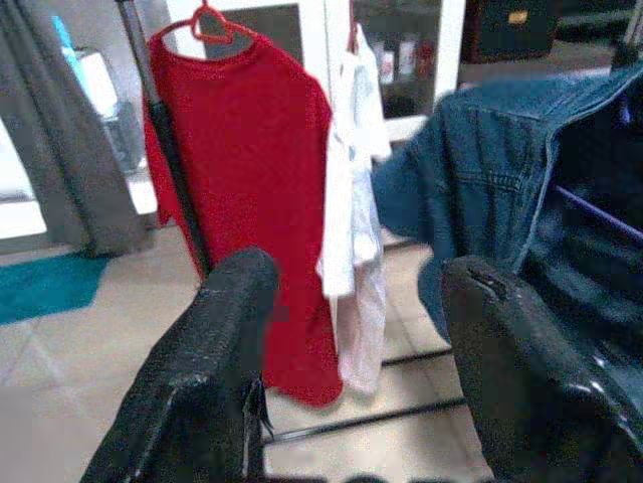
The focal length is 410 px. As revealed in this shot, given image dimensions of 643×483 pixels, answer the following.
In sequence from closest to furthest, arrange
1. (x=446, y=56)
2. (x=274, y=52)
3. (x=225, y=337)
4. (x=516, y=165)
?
(x=225, y=337), (x=516, y=165), (x=274, y=52), (x=446, y=56)

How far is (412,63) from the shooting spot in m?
1.111

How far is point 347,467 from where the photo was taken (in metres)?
0.846

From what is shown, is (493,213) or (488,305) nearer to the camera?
(488,305)

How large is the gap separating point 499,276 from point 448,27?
1.154 meters

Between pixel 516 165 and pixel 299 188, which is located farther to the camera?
pixel 299 188

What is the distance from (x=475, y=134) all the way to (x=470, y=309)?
0.347 metres

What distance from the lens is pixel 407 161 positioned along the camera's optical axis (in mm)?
505

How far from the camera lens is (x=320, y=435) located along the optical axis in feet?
2.975

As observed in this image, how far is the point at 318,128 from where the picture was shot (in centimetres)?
53.0

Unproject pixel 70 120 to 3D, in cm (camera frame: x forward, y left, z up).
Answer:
(118.3, 74.8, 35.1)

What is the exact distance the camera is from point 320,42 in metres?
1.009

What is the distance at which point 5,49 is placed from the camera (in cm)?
106.9

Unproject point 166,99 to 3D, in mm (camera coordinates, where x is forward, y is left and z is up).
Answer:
(615, 243, 214)

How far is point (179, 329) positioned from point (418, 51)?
1185mm

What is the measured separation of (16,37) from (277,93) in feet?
3.219

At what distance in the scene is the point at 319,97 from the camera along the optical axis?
50.9cm

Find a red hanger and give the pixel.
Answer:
[204,22]
